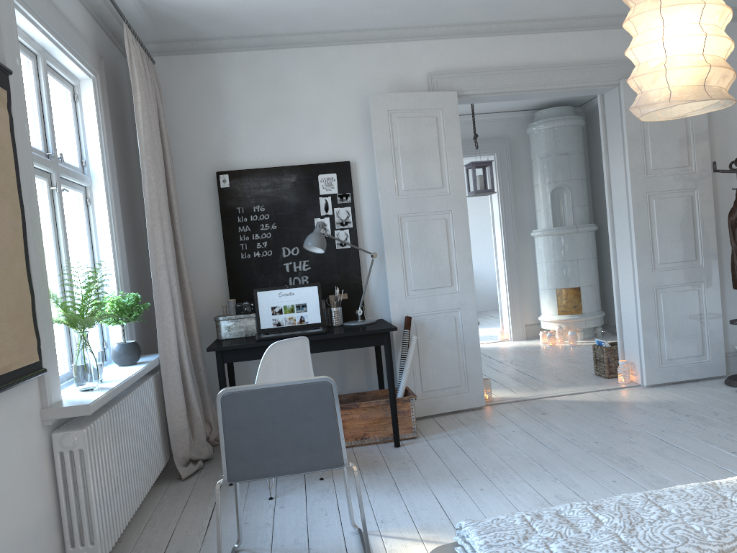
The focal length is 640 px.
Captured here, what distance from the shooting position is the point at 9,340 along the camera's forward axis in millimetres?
2143

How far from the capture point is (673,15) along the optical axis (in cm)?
205

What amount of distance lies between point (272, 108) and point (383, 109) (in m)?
0.80

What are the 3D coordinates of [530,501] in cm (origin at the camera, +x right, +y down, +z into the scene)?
(75, 99, 296)

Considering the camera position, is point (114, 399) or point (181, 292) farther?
point (181, 292)

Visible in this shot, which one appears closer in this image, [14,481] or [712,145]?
[14,481]

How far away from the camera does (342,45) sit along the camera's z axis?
15.1ft

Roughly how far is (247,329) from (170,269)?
69 centimetres

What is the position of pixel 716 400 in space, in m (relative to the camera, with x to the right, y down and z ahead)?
(2.38, 0.77, 4.36)

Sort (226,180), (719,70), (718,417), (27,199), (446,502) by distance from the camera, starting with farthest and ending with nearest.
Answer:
(226,180), (718,417), (446,502), (27,199), (719,70)

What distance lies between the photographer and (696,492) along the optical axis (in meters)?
1.42

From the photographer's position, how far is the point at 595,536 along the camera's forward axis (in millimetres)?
1278

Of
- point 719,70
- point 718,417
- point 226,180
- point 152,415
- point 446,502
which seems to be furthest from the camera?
point 226,180

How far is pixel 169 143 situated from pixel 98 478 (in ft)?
8.39

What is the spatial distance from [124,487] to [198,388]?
1.25 m

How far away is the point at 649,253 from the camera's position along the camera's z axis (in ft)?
15.9

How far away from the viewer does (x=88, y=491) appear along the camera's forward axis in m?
2.47

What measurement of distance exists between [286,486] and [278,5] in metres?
2.89

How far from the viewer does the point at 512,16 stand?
4579mm

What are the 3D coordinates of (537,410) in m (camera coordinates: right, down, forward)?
(1.21, 0.87, 4.57)

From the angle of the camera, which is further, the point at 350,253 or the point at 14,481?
the point at 350,253

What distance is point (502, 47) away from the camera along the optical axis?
4.75 metres

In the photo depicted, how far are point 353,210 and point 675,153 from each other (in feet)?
8.19
